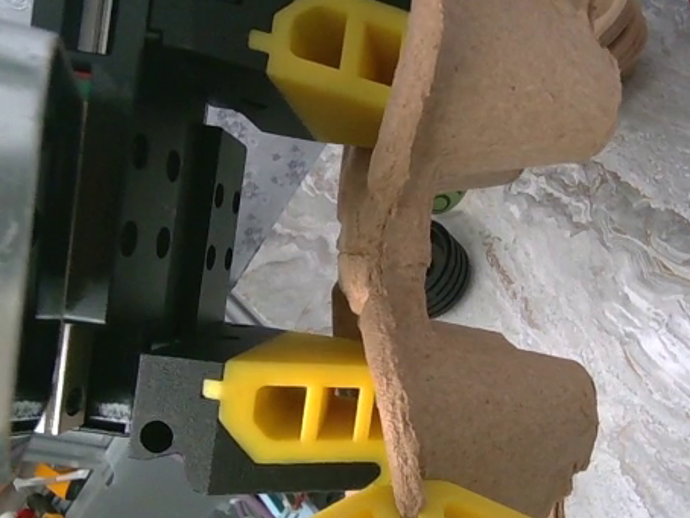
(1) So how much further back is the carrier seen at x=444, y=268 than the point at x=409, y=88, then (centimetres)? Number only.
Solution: 45.1
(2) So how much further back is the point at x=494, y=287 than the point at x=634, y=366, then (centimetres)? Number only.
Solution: 11.3
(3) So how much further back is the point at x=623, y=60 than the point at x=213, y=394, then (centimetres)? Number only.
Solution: 37.0
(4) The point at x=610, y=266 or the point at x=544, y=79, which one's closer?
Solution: point at x=544, y=79
